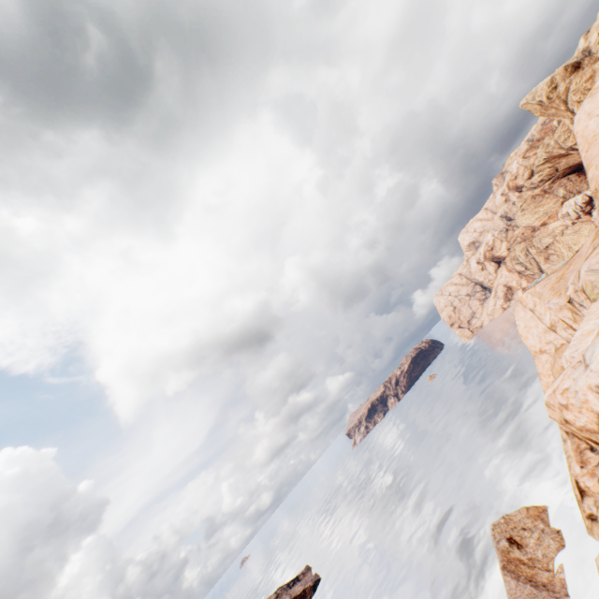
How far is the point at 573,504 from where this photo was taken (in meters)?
35.2

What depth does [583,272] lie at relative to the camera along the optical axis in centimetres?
2200

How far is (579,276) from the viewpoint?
75.2 ft

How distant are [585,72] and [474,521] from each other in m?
104

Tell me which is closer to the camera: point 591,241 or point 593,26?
point 591,241

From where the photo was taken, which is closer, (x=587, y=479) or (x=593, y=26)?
(x=587, y=479)

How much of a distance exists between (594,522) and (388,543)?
4930 cm

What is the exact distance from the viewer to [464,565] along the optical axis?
42562 mm

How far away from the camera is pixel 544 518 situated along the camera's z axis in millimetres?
36906

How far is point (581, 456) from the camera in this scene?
32.8 metres

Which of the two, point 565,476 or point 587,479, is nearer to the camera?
point 587,479

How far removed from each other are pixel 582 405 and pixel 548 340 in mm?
25803

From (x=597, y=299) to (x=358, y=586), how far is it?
75.2 meters

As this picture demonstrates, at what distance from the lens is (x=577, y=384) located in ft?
42.0

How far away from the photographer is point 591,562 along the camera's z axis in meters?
29.1

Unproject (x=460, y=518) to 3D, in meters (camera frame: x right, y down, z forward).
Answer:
(27.68, 37.69, 51.66)

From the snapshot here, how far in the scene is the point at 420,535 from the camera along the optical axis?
5791cm

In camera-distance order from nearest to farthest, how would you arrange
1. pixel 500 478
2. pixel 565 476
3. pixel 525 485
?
pixel 565 476, pixel 525 485, pixel 500 478

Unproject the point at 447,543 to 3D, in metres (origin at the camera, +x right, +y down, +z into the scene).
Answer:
(24.47, 40.22, 49.41)

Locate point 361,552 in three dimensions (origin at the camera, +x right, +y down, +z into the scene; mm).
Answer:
(15586, 63398, 75000)

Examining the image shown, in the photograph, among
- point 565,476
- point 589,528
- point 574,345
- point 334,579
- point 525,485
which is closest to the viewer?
point 574,345

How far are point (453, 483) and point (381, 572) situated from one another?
22.9 meters

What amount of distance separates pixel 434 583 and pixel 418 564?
23.9ft
